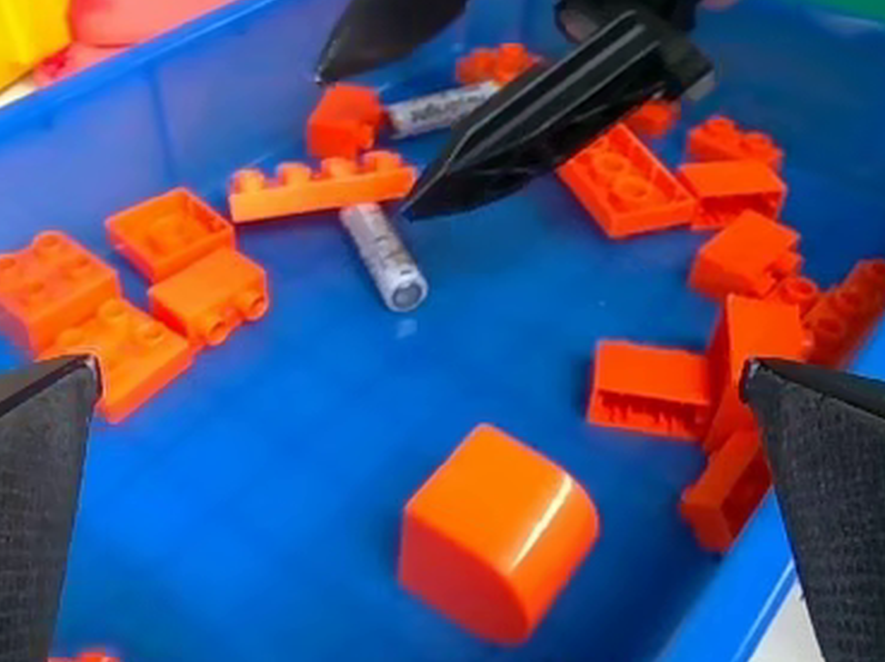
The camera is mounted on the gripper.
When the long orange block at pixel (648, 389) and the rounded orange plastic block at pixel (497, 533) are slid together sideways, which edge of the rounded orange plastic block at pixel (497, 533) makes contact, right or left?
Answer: right
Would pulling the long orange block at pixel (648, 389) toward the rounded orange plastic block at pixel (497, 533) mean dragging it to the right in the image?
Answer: no
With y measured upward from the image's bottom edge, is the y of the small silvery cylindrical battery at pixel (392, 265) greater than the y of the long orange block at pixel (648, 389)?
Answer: yes
